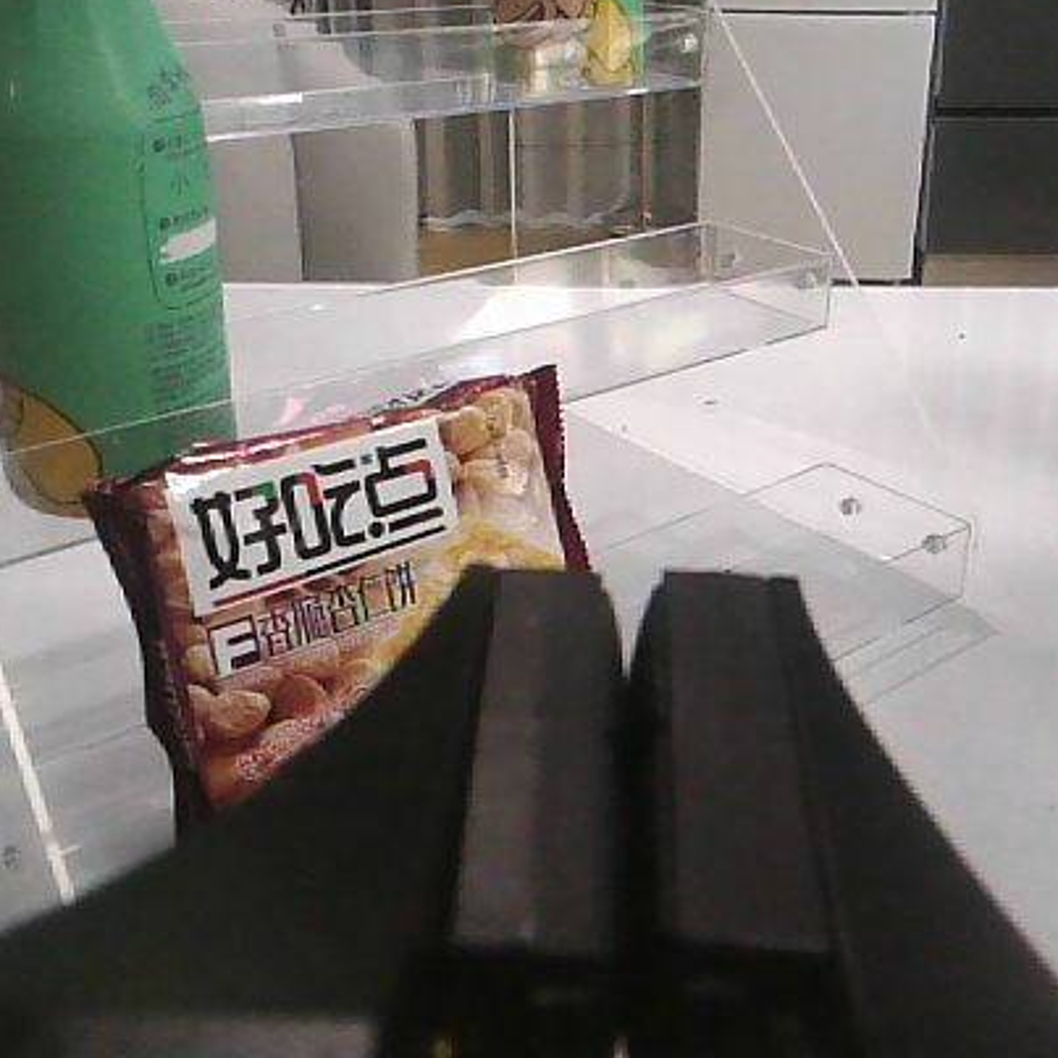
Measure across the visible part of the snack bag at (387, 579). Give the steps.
Real size ≈ 13.2 cm
Edge pixels: (141, 650), (573, 526)
Apparent size = √((573 − 141)² + (650 − 526)²) = 449 px
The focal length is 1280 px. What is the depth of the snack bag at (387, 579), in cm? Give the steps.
Depth = focal length × real size / apparent size = 1280 × 13.2 / 449 = 37.6 cm
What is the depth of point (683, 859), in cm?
7.5
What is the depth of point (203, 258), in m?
0.368
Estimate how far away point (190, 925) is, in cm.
6.4
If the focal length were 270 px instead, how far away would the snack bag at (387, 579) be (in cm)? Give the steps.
Depth = focal length × real size / apparent size = 270 × 13.2 / 449 = 7.9 cm
